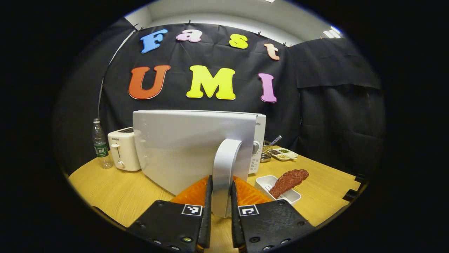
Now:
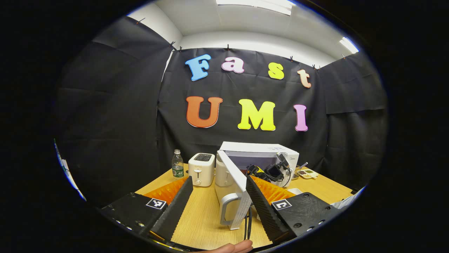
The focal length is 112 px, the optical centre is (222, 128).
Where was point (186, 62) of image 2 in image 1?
[141, 38]
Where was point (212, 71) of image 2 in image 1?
[165, 42]
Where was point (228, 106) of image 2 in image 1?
[176, 73]
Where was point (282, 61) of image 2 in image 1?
[248, 34]
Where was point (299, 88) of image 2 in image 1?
[265, 59]
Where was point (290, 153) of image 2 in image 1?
[255, 115]
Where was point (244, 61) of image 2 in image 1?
[203, 32]
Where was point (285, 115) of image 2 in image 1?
[248, 84]
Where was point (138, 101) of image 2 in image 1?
[89, 78]
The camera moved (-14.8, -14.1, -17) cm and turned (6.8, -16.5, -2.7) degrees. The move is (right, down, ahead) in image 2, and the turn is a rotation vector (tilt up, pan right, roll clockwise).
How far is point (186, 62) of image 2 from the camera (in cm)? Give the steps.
Match in image 1: (141, 38)
Lens distortion: too large to triangulate
Depth ≈ 89.8 cm
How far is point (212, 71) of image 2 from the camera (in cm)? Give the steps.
Match in image 1: (165, 42)
Lens distortion: too large to triangulate
Depth ≈ 91.5 cm
